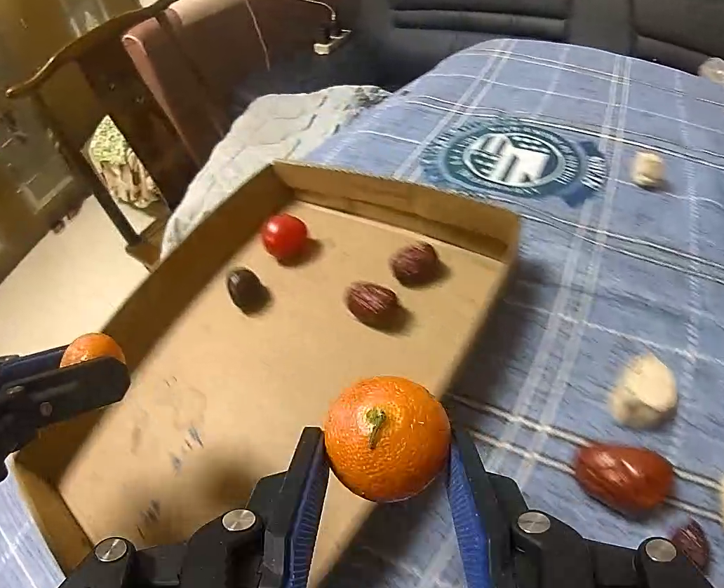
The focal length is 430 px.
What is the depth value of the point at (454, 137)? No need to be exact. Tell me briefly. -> 15 inches or so.
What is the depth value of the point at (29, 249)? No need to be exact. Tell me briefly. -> 94 inches or so.
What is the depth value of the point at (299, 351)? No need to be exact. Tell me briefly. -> 9 inches or so.
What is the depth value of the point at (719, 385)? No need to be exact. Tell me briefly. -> 7 inches or so.
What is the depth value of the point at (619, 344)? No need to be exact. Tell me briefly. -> 8 inches or so.
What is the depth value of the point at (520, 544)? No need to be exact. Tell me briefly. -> 3 inches or so.
